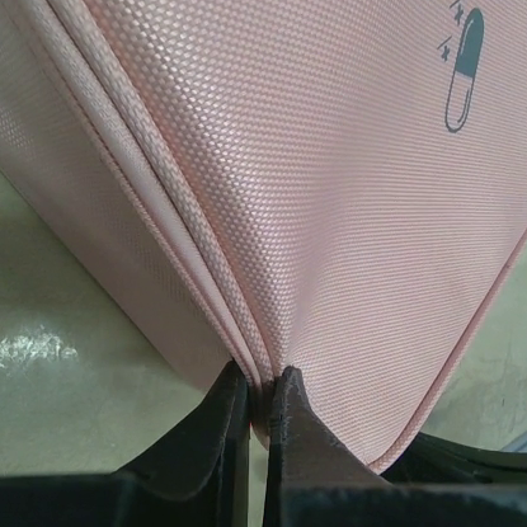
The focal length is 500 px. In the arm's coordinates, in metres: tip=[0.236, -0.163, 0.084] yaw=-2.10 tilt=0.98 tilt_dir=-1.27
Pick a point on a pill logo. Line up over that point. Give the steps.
Pill logo: pixel (461, 90)
Where the gripper would land: (183, 345)
Offset right in the image ≈ 0.080 m
Offset up in the image ≈ 0.089 m
Image right, in the arm's axes = (cos(yaw), sin(yaw)) = (cos(-2.10), sin(-2.10)) = (-0.505, -0.863)
Image up, in the arm's axes = (-sin(yaw), cos(yaw)) = (0.863, -0.505)
Move = offset right · image right + offset up · image up = 0.080 · (-0.505, -0.863) + 0.089 · (0.863, -0.505) = (0.036, -0.114) m
Target = tip + move = (0.236, -0.163) + (0.036, -0.114) = (0.272, -0.277) m
Distance to move = √(0.036² + (-0.114)²) = 0.120 m
Already lined up (within 0.02 m)? 0.120 ≥ 0.02, so no
